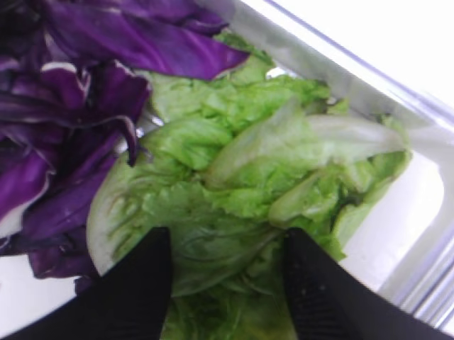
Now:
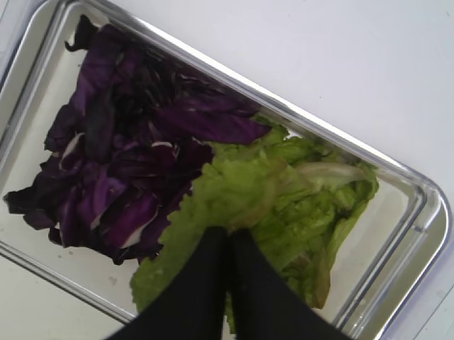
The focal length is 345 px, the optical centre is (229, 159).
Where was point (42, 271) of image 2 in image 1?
out of view
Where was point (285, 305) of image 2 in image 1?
on the gripper
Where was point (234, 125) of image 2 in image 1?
[187, 45]
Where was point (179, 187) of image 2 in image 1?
[95, 145]
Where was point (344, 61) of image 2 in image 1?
out of view
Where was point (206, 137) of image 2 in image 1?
[138, 62]
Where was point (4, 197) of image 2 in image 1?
out of view
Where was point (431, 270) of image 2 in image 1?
out of view
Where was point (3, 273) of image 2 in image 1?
out of view
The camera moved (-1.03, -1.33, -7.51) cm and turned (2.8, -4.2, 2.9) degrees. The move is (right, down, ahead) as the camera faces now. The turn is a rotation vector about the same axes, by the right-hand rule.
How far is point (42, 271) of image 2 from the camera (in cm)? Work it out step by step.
Match in image 1: out of view, so can't triangulate
Estimated depth ≈ 23.6 cm
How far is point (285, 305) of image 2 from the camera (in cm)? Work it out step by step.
Match in image 1: it moves with the camera, so can't triangulate
Estimated depth ≈ 7.3 cm
